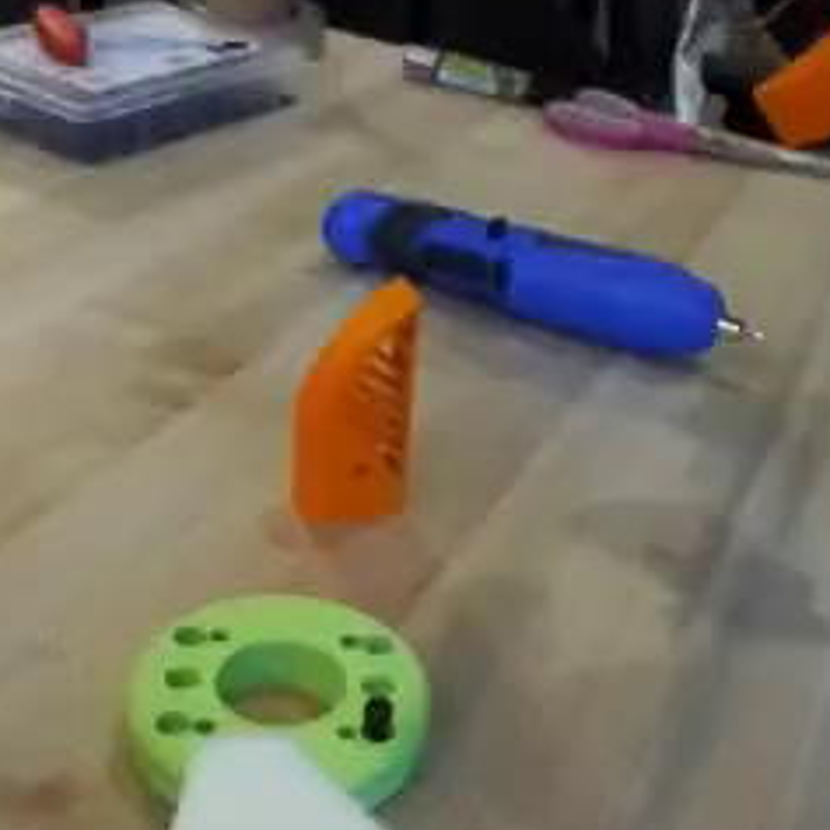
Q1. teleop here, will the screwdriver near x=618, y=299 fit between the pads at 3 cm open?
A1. no

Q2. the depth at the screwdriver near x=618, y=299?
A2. Approximately 60.4 cm.

